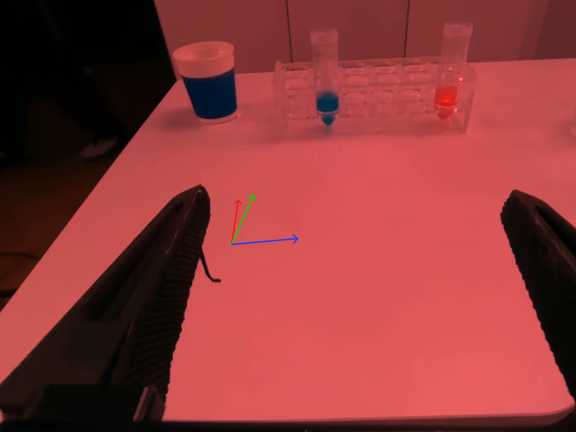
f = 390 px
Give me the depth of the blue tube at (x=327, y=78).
46.4 cm.
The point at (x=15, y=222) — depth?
175.6 cm.
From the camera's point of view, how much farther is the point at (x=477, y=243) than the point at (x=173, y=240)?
23.5 cm.
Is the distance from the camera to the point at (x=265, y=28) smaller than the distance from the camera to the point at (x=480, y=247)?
No.
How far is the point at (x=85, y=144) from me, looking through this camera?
224.2 cm.
